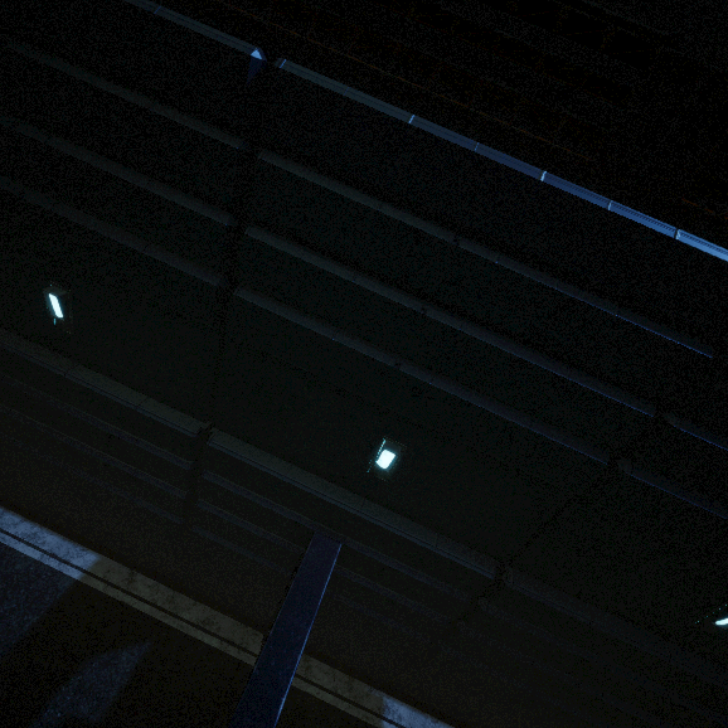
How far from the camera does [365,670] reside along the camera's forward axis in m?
10.5

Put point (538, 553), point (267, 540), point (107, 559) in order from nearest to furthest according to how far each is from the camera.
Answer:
point (538, 553) < point (267, 540) < point (107, 559)

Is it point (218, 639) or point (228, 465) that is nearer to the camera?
point (228, 465)

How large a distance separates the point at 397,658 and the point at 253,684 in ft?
17.5

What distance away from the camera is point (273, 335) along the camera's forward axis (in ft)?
19.5

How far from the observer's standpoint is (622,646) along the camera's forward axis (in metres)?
7.18

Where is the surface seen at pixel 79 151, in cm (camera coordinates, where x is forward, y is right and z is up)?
(543, -379, 284)

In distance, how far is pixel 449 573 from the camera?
7474mm

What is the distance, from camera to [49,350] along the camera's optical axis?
793cm

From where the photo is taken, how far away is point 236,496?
317 inches

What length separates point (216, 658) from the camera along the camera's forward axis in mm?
9951

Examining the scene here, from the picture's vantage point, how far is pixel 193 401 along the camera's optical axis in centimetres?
738

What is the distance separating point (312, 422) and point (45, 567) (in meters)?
8.76

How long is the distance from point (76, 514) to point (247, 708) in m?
7.66

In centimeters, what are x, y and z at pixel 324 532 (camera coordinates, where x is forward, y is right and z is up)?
(791, -76, -325)

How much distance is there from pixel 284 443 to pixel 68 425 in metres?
4.69

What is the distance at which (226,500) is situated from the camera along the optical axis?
8201 mm

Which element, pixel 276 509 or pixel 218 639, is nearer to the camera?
pixel 276 509

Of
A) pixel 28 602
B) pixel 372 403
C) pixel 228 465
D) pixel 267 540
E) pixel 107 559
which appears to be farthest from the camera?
pixel 107 559

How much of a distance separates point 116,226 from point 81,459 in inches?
221

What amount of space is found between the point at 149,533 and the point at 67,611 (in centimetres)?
241

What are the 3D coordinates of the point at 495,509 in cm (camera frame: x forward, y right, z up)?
(670, 219, -242)

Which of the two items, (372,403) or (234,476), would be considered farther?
(234,476)
